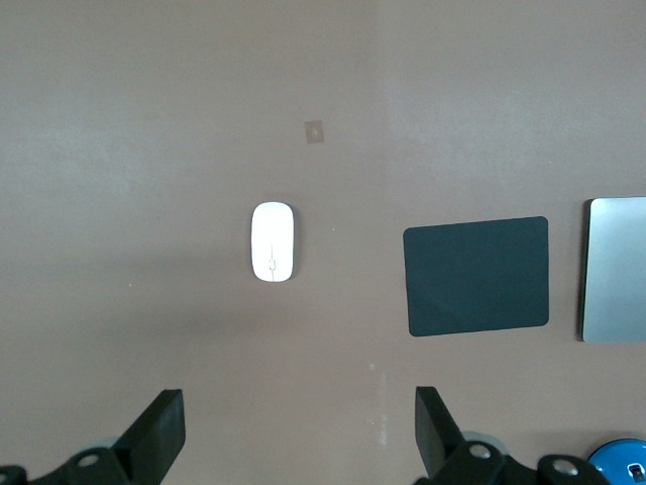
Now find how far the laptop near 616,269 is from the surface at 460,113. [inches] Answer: 12.4 inches
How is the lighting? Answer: Dim and fairly even, with soft shadows
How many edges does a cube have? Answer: A cube has 12 edges.
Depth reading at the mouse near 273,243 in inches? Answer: 21.4 inches
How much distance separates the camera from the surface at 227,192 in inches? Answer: 21.7 inches
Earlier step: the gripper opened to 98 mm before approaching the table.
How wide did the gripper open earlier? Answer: 98 mm
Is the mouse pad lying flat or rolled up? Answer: The mouse pad is lying flat.
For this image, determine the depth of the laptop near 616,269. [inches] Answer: 21.8 inches
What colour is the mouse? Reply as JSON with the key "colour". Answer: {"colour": "white"}
